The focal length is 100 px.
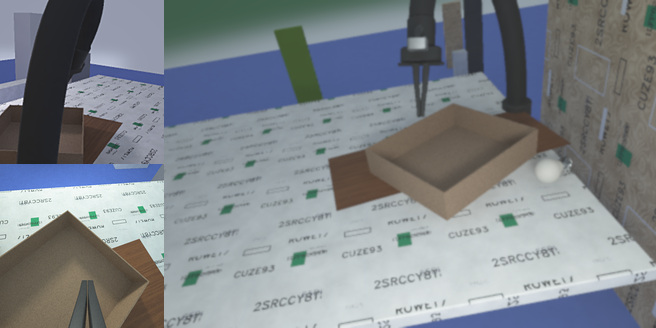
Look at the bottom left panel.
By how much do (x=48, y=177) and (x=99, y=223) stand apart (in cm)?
141.8

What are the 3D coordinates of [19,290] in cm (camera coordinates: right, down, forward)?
(-16.0, 11.6, 25.7)

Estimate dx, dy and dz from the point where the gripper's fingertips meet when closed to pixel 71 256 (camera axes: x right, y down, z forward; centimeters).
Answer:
(-3.8, -2.8, 15.9)

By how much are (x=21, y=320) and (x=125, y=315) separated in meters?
0.24

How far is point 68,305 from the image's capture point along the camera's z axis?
0.25m

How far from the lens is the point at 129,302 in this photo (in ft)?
0.68

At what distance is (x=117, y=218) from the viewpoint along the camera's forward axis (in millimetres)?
361

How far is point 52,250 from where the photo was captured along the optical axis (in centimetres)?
30.1

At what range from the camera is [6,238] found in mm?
315

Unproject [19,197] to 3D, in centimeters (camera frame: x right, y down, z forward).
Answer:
(-24.1, -19.0, 38.3)

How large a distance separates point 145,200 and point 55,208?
0.38 m

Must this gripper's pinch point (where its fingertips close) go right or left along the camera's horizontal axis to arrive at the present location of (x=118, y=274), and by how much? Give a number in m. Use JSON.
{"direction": "right", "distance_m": 0.102}

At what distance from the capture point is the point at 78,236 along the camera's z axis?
1.056 feet

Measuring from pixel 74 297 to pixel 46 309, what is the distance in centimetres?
7.4

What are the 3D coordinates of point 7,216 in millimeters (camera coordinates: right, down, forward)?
(-258, -103, 347)

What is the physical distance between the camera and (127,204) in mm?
389

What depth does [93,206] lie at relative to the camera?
37.8cm

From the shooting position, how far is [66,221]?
0.31 meters

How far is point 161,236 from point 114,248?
19.1 cm

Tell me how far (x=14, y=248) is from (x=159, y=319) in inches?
15.99
